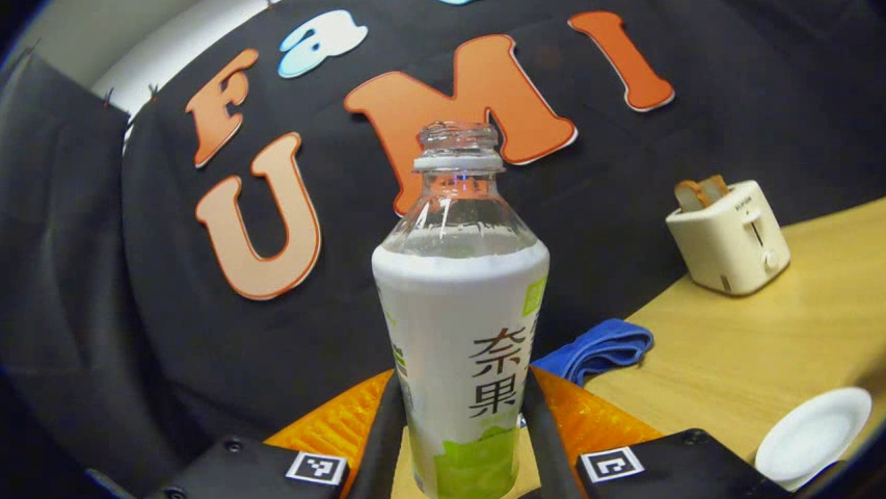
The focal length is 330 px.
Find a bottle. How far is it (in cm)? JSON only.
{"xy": [460, 263], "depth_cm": 8.4}
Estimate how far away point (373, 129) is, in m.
0.57
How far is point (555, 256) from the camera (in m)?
0.56
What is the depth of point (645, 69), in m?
0.56
